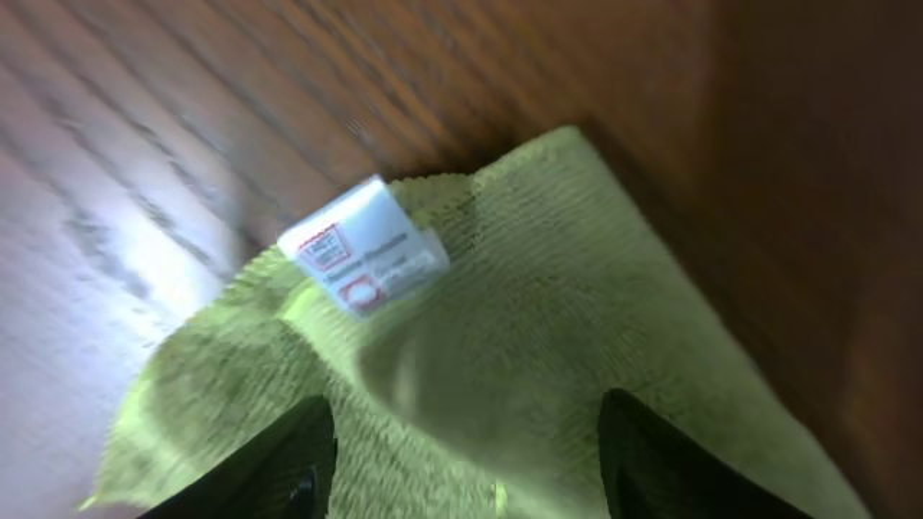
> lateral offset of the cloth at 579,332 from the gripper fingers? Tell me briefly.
Approximately 2.9 centimetres right.
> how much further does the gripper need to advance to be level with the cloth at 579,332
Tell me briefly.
Still 2.3 centimetres.
